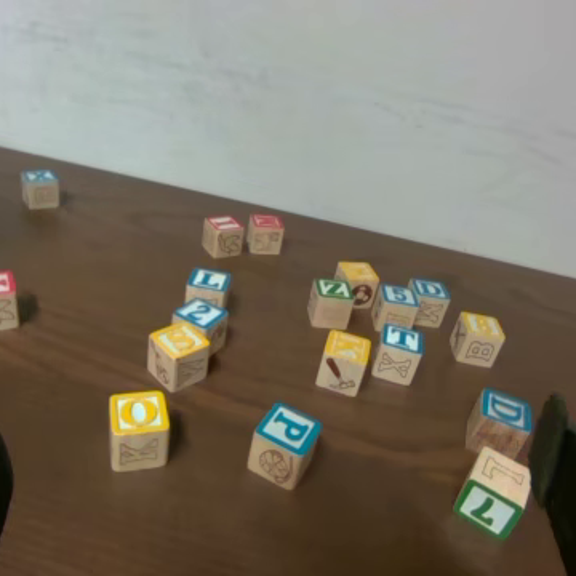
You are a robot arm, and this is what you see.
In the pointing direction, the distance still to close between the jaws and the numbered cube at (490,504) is 5in.
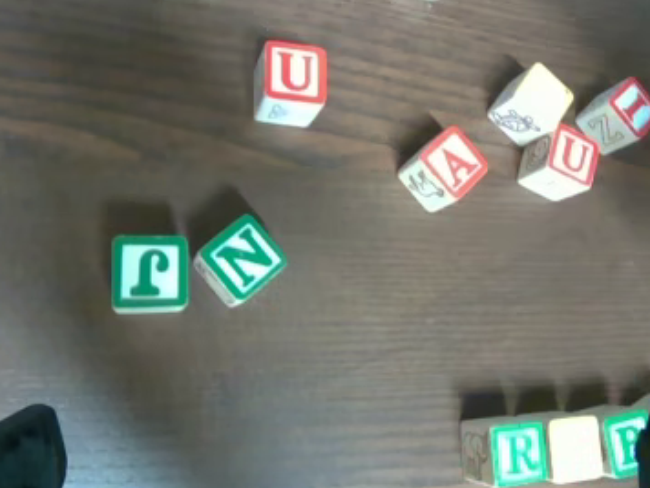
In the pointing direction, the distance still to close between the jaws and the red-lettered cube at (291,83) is 8in.
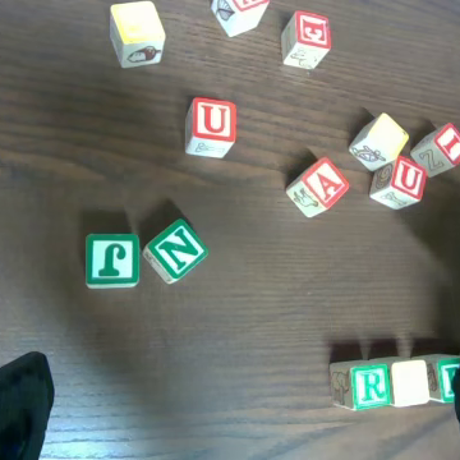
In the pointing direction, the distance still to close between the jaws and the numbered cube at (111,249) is 6in.
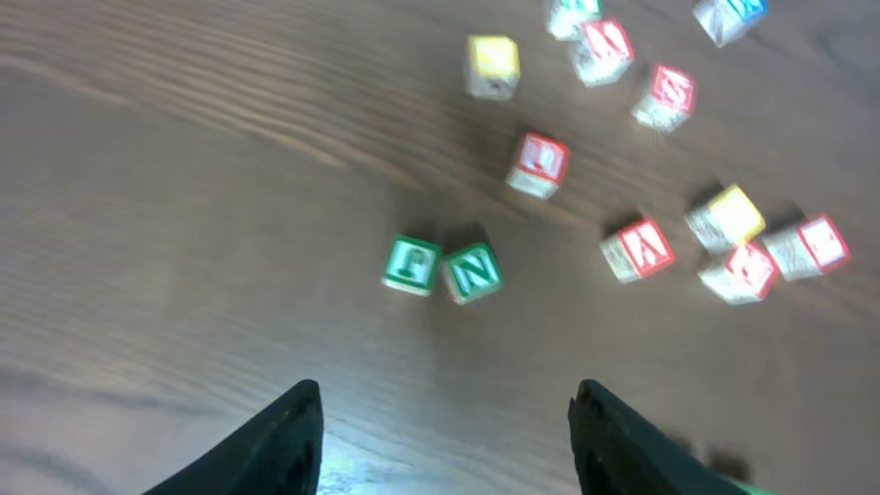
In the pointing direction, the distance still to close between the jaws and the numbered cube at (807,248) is 8in.
